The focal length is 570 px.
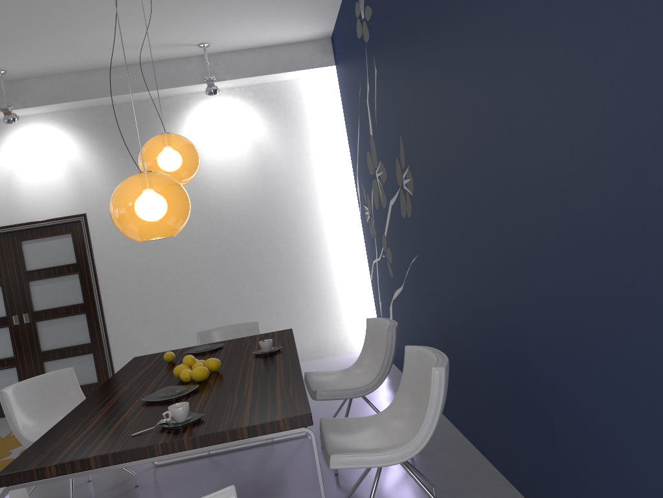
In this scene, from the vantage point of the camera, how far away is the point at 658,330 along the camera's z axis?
1.57 m

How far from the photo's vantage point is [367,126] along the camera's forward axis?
510 centimetres

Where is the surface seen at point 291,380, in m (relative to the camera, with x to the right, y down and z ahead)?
(-0.18, 0.61, 2.65)

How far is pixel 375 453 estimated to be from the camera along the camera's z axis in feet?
7.83

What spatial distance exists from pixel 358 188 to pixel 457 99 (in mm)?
3368

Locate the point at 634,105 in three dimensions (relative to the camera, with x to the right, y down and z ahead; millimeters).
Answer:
(800, -379, 1517)

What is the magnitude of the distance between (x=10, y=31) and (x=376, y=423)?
173 inches

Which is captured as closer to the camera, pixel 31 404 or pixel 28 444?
pixel 28 444

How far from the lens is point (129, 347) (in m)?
6.40

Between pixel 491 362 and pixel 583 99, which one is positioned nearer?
pixel 583 99

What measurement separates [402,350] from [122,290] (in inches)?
127

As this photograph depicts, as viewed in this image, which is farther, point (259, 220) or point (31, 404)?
point (259, 220)

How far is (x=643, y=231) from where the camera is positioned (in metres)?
1.56

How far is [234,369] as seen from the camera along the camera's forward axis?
3080 millimetres

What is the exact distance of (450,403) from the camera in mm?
3861

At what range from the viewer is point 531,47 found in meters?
2.00

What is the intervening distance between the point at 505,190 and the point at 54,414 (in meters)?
3.17

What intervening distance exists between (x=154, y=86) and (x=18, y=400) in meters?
3.65

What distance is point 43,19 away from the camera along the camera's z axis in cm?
466

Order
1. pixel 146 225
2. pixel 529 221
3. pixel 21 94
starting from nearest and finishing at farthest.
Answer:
pixel 529 221 → pixel 146 225 → pixel 21 94

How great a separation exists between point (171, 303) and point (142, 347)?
0.59 metres

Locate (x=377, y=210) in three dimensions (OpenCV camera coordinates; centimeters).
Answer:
(43, -35, 527)

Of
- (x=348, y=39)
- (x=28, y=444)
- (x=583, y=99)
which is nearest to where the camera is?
(x=583, y=99)
